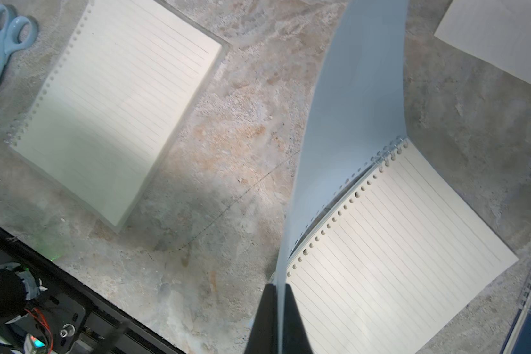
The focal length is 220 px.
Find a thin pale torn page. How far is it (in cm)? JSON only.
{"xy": [125, 79], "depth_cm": 27.8}
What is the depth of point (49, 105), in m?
0.29
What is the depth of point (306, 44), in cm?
26.4
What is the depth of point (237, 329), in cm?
27.2
